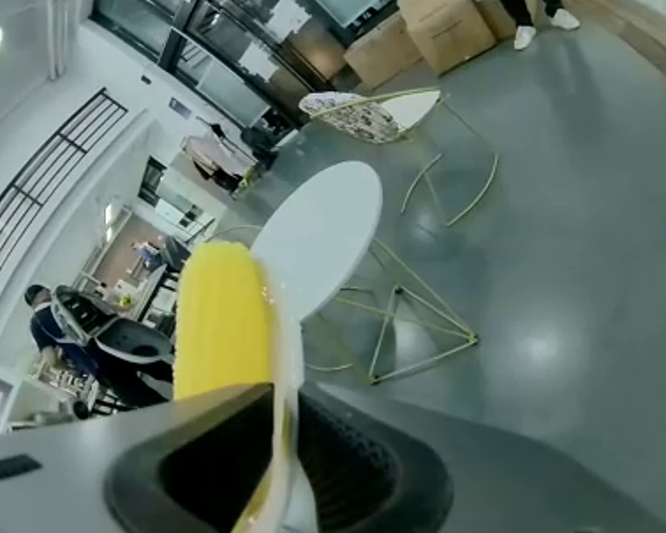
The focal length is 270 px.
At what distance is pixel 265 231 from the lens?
823mm

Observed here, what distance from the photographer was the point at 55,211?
9.025 ft

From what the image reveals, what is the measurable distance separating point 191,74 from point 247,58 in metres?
1.33

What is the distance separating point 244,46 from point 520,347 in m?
4.48

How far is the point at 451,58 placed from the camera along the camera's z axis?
175.6 centimetres

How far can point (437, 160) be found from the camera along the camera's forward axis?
4.745 feet

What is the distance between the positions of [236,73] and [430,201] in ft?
12.51

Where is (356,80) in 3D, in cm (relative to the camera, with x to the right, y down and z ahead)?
(39.4, -255.0, 322.1)

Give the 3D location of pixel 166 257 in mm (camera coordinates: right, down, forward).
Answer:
(-1427, -72, 2010)

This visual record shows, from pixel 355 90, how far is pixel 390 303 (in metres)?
3.11

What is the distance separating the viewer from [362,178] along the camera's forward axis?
0.57 m

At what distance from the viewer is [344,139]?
2669 millimetres

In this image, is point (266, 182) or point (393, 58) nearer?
point (393, 58)

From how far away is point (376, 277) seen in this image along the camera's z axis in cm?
132.3

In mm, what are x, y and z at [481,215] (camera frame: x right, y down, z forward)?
(638, -212, 1076)

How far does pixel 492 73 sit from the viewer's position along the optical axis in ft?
4.82

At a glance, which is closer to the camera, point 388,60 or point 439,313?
point 439,313

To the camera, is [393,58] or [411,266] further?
[393,58]

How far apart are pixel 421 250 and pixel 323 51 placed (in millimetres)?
3336

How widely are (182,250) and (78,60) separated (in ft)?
16.49

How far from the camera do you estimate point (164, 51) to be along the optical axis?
3.08 m

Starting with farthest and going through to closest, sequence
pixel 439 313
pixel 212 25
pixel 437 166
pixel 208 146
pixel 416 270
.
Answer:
pixel 208 146, pixel 212 25, pixel 437 166, pixel 416 270, pixel 439 313

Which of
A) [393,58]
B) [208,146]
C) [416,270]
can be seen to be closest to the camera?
[416,270]
